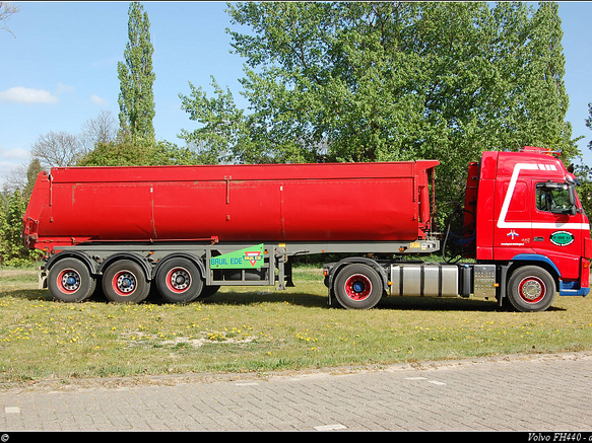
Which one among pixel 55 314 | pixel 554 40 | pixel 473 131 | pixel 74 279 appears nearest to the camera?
pixel 55 314

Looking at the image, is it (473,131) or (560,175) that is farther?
(473,131)

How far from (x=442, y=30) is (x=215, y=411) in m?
27.5

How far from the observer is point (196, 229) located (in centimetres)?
1502

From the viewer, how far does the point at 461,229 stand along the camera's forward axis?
15.5 metres

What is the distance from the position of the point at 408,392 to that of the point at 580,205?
30.9 feet

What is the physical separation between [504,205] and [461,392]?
8.43 m

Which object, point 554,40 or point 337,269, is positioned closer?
point 337,269

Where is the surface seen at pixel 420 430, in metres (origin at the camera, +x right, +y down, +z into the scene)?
(1.12, 1.87, 5.38)

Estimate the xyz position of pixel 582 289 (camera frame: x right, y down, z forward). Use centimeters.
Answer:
(679, 161, 1420)

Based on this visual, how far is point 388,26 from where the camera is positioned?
30637 mm

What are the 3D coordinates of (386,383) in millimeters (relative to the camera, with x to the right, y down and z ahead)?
(1067, 1918, 7090)

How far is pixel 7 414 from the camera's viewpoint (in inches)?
225

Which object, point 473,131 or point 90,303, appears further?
point 473,131

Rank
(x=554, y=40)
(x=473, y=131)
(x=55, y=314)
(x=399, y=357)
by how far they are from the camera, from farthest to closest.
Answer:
1. (x=554, y=40)
2. (x=473, y=131)
3. (x=55, y=314)
4. (x=399, y=357)

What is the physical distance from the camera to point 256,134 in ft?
95.5

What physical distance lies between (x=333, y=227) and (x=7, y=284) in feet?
45.8

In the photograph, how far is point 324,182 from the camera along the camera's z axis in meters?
14.6

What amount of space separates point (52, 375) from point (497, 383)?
5.28m

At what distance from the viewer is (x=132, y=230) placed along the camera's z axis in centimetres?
1519

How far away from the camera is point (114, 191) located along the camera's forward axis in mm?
15059

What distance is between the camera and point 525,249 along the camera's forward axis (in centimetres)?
1423

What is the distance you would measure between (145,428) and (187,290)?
996 centimetres
